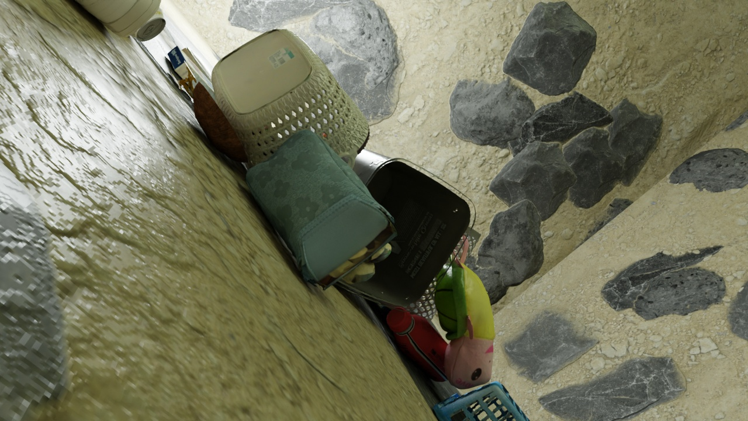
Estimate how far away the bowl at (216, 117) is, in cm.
66.9
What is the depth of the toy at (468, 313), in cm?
84.4
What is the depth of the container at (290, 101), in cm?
76.3
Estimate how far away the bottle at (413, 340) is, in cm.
86.2
